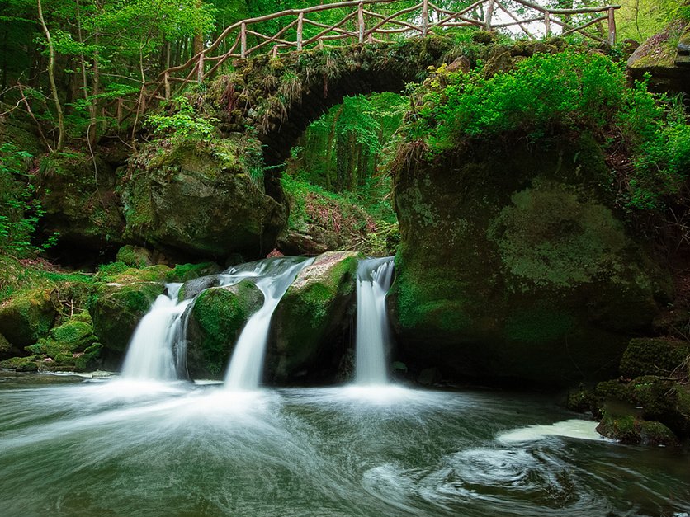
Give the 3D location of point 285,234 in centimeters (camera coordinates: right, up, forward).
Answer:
(-182, 64, 1443)

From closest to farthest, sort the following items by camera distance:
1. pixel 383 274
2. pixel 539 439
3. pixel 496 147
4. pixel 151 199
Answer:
pixel 539 439 → pixel 496 147 → pixel 383 274 → pixel 151 199

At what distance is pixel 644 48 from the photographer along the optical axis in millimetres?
8490

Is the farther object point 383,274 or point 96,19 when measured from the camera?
point 96,19

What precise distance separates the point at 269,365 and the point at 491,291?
346 centimetres

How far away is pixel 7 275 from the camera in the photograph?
965 cm

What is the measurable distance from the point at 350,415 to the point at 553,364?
292cm

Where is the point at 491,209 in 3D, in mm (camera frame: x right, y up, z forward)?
(1912, 620, 6953)

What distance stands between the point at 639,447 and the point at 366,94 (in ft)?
33.5

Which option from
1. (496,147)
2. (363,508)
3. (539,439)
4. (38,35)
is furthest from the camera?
(38,35)

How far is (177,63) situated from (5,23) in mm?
6075

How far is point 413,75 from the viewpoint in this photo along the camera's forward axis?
11.6 metres

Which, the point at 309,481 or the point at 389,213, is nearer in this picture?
the point at 309,481

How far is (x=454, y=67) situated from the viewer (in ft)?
30.9

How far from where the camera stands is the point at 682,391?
4.98m

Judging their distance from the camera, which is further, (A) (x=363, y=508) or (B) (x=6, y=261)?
(B) (x=6, y=261)

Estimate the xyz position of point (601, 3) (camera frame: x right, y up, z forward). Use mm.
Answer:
(8391, 8410, 18032)

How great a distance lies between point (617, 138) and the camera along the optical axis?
22.6ft

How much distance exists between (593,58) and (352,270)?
424cm

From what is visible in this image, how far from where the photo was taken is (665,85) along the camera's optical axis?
772 centimetres

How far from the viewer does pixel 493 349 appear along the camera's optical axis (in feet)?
23.2

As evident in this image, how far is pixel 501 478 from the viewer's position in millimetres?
3930

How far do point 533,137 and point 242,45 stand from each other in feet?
29.7
